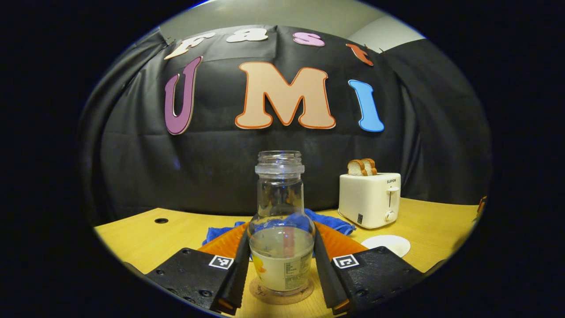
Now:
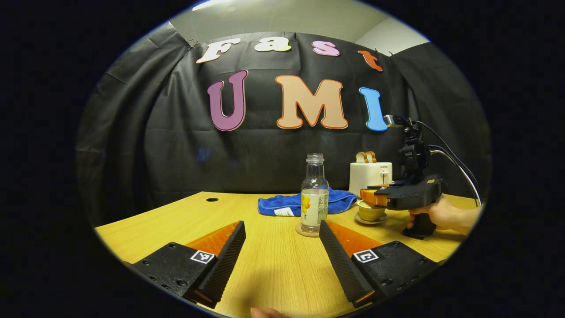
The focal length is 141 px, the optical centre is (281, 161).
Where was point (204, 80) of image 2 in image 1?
[165, 76]
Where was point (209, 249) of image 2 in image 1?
on the gripper
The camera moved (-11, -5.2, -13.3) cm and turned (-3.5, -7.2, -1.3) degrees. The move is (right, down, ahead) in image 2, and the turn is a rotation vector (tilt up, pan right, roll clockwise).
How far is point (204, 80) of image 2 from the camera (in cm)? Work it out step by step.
Same point in image 1: (165, 76)
Lens distortion: too large to triangulate
Depth by eye ≈ 57.3 cm
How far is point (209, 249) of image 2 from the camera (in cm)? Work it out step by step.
Same point in image 1: it moves with the camera, so can't triangulate
Depth by eye ≈ 7.5 cm
